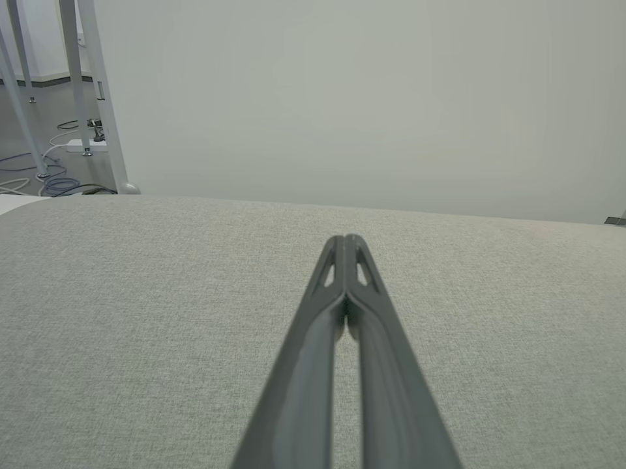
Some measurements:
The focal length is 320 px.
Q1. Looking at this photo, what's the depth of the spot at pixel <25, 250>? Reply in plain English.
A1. The spot at pixel <25, 250> sits 340 millimetres from the camera.

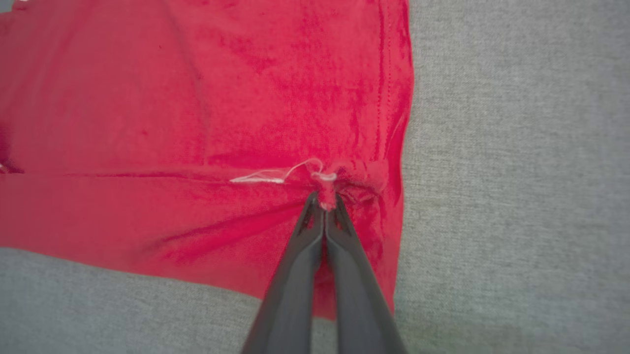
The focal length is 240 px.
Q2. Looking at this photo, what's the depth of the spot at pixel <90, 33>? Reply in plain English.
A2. The spot at pixel <90, 33> sits 192 millimetres from the camera.

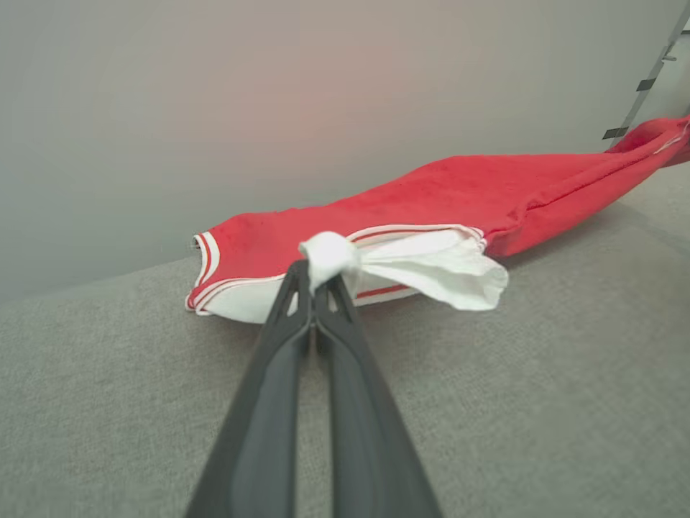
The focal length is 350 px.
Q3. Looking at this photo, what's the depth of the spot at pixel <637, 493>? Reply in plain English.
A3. The spot at pixel <637, 493> sits 173 millimetres from the camera.

